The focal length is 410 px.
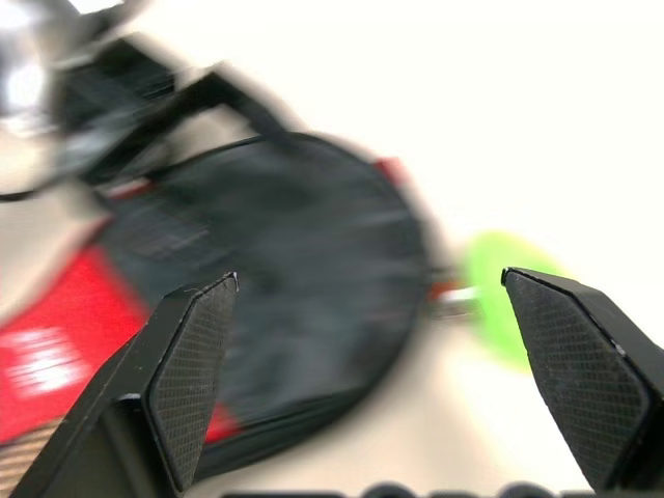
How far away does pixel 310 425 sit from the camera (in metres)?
0.188

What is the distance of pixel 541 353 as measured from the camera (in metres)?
0.087

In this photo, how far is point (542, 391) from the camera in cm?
8.7

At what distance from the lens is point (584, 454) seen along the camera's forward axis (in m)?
0.072

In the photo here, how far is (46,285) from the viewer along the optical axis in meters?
0.220

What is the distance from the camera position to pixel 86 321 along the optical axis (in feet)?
0.691

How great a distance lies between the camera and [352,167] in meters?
0.255

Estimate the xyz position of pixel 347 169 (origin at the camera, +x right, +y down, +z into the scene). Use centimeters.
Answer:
(1.3, -4.9, 25.4)

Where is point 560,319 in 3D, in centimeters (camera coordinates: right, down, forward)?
(4.6, 1.4, 8.0)

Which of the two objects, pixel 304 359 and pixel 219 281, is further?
pixel 304 359

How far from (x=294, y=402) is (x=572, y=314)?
14.2cm

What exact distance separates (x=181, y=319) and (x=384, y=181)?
197 mm

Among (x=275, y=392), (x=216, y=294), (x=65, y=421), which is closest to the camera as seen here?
(x=65, y=421)

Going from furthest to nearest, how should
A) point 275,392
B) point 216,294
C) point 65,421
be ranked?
point 275,392 → point 216,294 → point 65,421

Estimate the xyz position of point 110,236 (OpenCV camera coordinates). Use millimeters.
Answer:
(-118, -7, 222)

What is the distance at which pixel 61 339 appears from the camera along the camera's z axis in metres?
0.206

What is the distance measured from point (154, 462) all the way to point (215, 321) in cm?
3.2

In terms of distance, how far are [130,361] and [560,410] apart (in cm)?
8.0

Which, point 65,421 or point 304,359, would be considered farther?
point 304,359

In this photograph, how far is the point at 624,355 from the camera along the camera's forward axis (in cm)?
6.4

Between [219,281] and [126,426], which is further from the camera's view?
[219,281]

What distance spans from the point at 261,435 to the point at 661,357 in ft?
0.513
